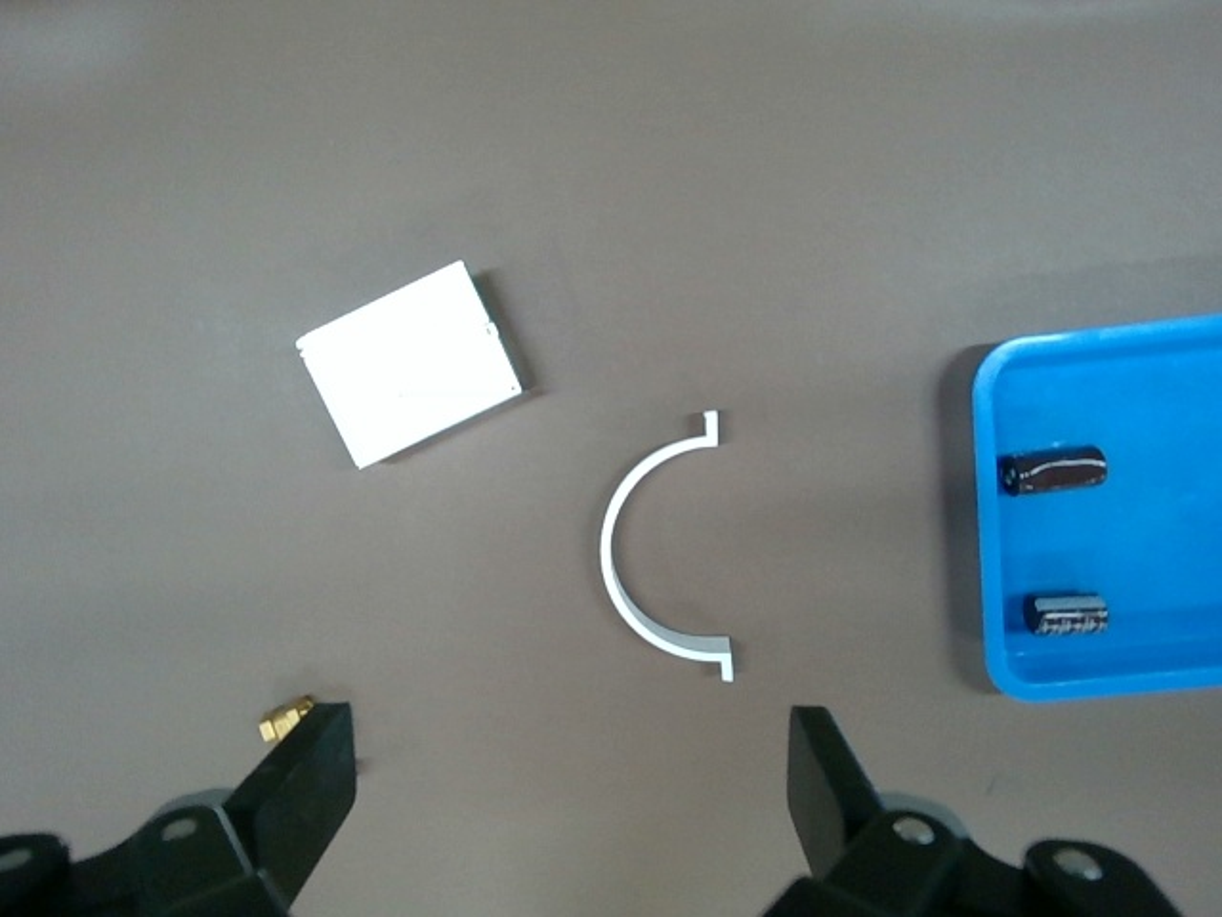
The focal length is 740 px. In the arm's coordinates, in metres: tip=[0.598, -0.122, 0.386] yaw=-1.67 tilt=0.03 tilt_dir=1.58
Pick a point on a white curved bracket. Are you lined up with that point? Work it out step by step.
White curved bracket: pixel (610, 545)
Going straight down, the gripper lands at: (618, 507)
Gap right in the picture ≈ -0.007 m
Gap up in the picture ≈ -0.028 m
Picture right, in the arm's axes = (cos(yaw), sin(yaw)) = (cos(-1.67), sin(-1.67)) = (-0.099, -0.995)
Picture up, in the arm's axes = (-sin(yaw), cos(yaw)) = (0.995, -0.099)
Move = gap right × picture right + gap up × picture up = -0.007 × (-0.099, -0.995) + (-0.028) × (0.995, -0.099) = (-0.027, 0.010) m
Goal = tip + move = (0.598, -0.122) + (-0.027, 0.010) = (0.571, -0.112) m
Distance to move = √((-0.027)² + 0.010²) = 0.029 m
Lined up (within 0.02 m)? 0.029 ≥ 0.02, so no
